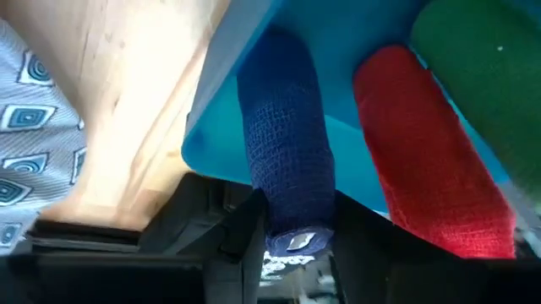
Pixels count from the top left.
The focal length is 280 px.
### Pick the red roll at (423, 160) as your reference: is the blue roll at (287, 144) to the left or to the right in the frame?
left

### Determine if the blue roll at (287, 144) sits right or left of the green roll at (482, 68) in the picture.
left

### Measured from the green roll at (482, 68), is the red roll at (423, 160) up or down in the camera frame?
down

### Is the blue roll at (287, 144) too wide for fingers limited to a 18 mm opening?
yes

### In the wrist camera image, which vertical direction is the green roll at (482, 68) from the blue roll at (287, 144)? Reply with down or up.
up

